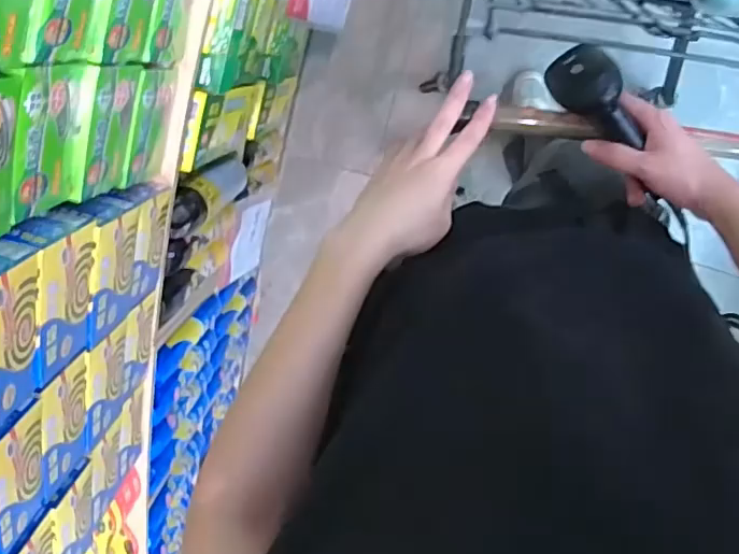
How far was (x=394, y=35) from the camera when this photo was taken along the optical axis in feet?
4.790

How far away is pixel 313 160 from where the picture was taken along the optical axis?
1.620 metres

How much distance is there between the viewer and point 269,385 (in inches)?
18.03

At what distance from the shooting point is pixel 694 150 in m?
0.504

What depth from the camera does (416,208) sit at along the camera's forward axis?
1.755ft

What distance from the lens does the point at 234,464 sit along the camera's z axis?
42.6 cm
